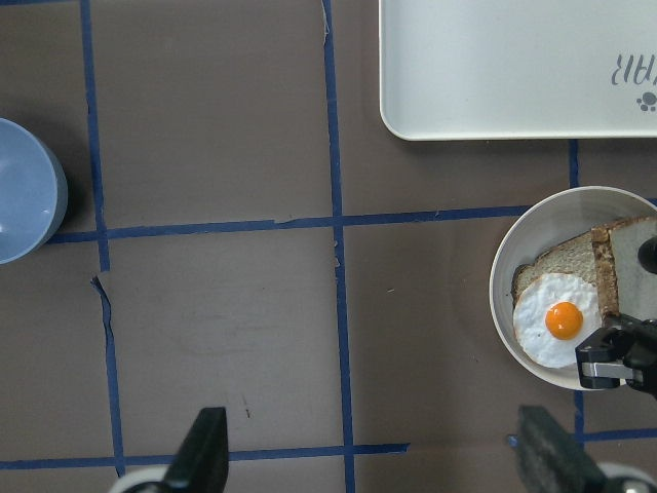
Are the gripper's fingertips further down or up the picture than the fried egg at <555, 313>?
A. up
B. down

B. down

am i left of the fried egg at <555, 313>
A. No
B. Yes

B. Yes

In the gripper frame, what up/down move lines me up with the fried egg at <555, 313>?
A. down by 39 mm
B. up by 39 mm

A. down by 39 mm

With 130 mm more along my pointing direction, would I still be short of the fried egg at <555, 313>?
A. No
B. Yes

B. Yes

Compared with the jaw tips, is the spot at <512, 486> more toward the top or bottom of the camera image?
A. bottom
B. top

A. bottom

